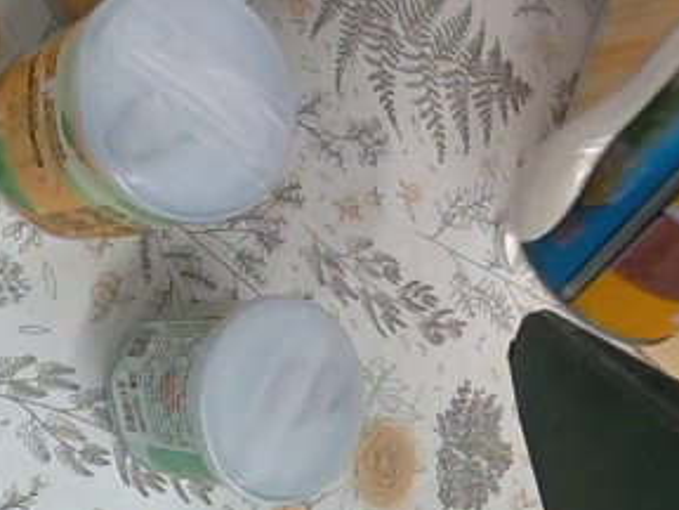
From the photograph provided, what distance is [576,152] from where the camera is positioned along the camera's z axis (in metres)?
0.273

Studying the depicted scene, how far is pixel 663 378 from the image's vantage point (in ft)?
0.383

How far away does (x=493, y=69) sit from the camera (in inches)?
19.50

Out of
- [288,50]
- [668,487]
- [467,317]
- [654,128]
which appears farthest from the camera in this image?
[467,317]

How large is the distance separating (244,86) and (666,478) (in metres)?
0.203

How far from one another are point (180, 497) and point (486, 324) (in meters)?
0.192

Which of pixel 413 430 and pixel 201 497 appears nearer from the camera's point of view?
pixel 201 497

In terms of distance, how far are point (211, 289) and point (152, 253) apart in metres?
0.031

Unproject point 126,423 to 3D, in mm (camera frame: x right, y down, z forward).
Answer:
(-77, 61, 327)

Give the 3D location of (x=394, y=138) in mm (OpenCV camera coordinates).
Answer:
(26, -56, 443)

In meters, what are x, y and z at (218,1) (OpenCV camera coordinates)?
(-0.037, -0.077, 0.274)

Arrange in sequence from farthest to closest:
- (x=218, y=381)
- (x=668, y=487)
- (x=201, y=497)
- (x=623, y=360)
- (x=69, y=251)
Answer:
(x=201, y=497) → (x=69, y=251) → (x=218, y=381) → (x=623, y=360) → (x=668, y=487)

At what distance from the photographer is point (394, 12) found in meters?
0.449

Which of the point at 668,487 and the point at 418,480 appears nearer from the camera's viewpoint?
the point at 668,487

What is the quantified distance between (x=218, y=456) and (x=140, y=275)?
91mm

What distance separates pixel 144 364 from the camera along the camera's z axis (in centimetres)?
31.5

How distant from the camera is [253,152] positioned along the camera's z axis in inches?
11.00

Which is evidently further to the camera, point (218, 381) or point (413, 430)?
point (413, 430)

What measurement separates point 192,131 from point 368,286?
176mm

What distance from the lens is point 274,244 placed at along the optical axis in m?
0.391

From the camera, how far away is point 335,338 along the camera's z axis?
31.8 cm

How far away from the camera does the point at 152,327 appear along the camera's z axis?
33.4cm

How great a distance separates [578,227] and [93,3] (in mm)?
178
